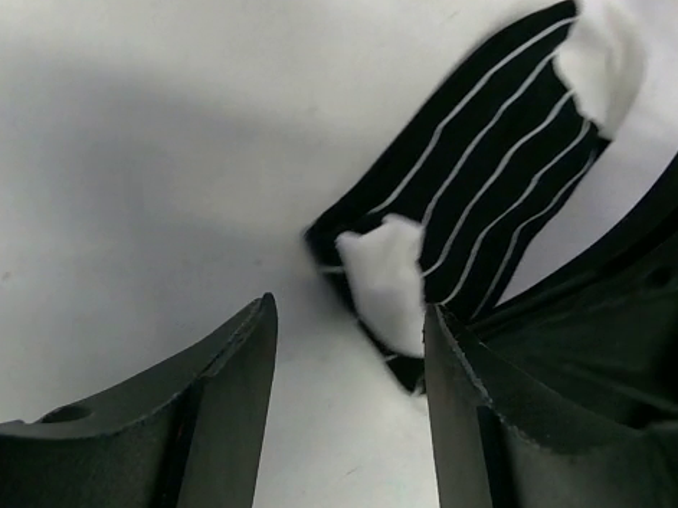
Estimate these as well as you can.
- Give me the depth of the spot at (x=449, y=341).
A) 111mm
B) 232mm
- A
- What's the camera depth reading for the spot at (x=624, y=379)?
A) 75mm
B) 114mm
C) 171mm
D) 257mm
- C
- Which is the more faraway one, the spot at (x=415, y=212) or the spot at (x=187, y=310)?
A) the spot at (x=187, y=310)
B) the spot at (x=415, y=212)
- B
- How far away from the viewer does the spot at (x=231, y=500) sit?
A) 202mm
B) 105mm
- B
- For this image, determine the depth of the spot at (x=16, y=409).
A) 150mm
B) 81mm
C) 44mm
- A
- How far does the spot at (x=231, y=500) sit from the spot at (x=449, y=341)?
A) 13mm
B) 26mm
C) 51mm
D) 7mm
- C
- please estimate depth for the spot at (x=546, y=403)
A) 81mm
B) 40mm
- A
